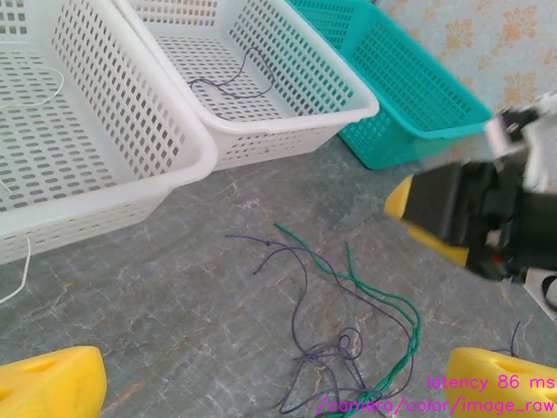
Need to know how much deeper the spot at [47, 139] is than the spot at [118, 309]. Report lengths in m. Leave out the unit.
0.067

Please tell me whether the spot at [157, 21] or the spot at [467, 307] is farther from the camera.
spot at [157, 21]

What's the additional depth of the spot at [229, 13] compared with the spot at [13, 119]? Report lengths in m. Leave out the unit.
0.253

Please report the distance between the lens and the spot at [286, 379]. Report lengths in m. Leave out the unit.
0.339

